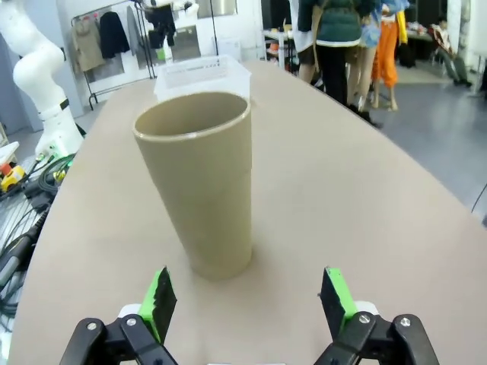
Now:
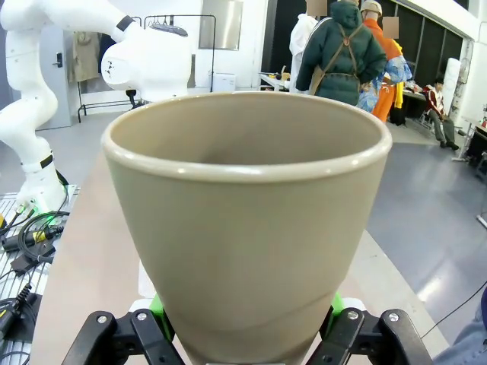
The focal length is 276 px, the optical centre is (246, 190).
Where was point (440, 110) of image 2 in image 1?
[448, 48]
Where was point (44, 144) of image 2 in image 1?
[60, 91]
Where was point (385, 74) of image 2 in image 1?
[383, 5]
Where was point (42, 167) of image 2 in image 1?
[59, 111]
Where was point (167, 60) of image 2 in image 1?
out of view
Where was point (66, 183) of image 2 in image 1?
[84, 133]
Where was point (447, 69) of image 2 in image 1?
[449, 7]
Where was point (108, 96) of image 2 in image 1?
[115, 80]
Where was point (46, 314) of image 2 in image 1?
[58, 204]
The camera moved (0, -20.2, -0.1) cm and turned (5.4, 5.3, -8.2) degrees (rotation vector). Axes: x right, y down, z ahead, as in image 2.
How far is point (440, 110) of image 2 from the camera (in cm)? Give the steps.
Same point in image 1: (448, 48)
Lens distortion: too large to triangulate
Depth ≈ 408.1 cm
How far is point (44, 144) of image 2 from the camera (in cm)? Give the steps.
Same point in image 1: (60, 91)
Lens distortion: too large to triangulate
Depth ≈ 67.5 cm
